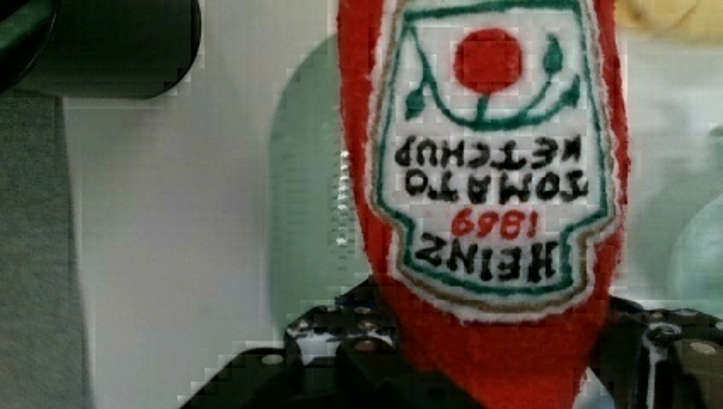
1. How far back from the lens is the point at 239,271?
0.368 meters.
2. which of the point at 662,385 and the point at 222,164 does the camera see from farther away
The point at 222,164.
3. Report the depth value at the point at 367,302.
0.140 meters.
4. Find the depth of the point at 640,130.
0.330 meters.
